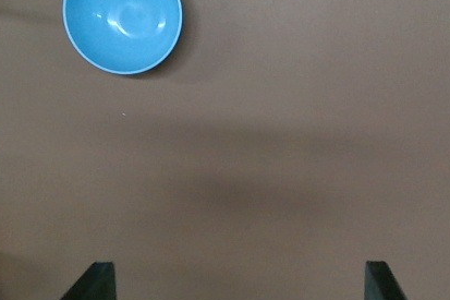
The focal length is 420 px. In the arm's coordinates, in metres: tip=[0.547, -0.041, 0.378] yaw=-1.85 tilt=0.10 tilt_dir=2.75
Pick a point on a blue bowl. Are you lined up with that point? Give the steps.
Blue bowl: at (123, 8)
Going straight down, the gripper lands at: (263, 102)
Offset right in the image ≈ -0.165 m
Offset up in the image ≈ 0.121 m
Image right, in the arm's axes = (cos(yaw), sin(yaw)) = (cos(-1.85), sin(-1.85)) = (-0.276, -0.961)
Image up, in the arm's axes = (-sin(yaw), cos(yaw)) = (0.961, -0.276)
Move = offset right · image right + offset up · image up = -0.165 · (-0.276, -0.961) + 0.121 · (0.961, -0.276) = (0.162, 0.125) m
Target = tip + move = (0.547, -0.041) + (0.162, 0.125) = (0.709, 0.084) m
Length of the move = √(0.162² + 0.125²) = 0.205 m
Lined up (within 0.02 m)? 0.205 ≥ 0.02, so no
